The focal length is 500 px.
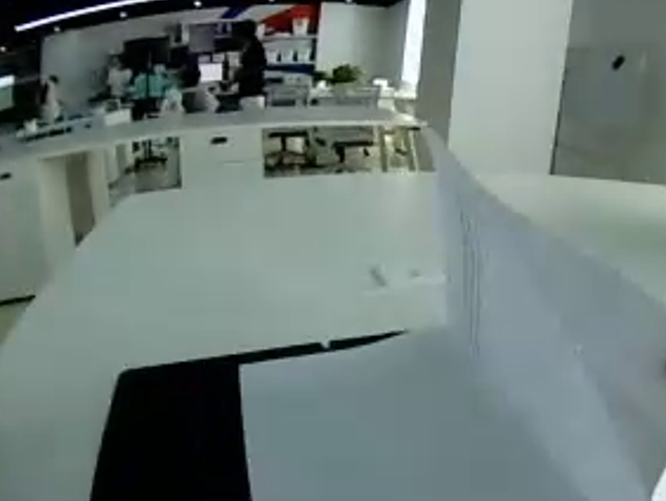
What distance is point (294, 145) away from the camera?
15.116 ft

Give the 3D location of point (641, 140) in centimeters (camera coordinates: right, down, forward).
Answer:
(195.2, -81.8, 278.8)

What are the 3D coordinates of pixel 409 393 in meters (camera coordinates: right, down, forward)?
(0.054, 0.102, 0.344)

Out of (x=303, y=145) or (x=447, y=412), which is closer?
(x=447, y=412)

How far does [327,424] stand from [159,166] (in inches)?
223.49

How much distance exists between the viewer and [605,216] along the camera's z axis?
0.834 metres

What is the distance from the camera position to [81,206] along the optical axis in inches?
115.57

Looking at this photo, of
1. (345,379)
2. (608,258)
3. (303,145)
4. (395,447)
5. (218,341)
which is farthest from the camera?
(303,145)

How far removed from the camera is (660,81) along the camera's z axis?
2593 mm

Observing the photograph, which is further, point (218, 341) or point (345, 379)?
point (218, 341)

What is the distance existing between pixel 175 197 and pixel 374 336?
2.253 feet

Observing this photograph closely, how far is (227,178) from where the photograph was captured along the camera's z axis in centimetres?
238.0

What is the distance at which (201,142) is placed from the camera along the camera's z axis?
7.548ft

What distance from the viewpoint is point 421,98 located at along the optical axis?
3.159 metres

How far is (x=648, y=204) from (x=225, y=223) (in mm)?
899

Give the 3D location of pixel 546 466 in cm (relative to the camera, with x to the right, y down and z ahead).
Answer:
(12.4, 12.9, 25.6)

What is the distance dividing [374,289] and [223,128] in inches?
77.55

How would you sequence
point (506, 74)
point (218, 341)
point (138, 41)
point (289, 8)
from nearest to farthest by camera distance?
1. point (218, 341)
2. point (506, 74)
3. point (138, 41)
4. point (289, 8)

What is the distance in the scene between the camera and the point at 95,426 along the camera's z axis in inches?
13.22

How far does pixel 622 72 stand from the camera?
2.857m

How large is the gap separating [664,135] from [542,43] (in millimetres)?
974

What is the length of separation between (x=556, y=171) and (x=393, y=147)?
4.283 ft

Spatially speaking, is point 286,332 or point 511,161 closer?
point 286,332
